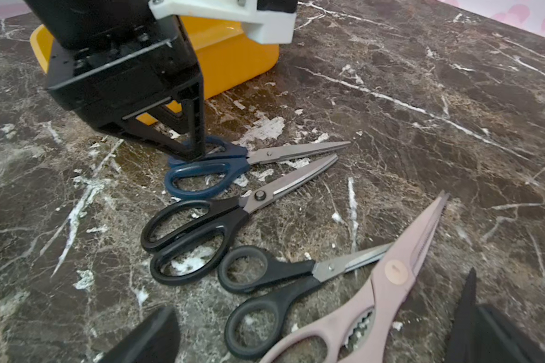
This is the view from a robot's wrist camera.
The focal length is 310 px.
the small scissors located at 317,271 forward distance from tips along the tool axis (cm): 9.7
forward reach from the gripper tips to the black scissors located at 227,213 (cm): 13.4
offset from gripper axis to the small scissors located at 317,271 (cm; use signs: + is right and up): (-0.2, -8.2)
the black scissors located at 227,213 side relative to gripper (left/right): left
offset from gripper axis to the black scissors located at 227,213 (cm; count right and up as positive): (-7.3, -6.4)
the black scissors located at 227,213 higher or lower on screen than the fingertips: higher
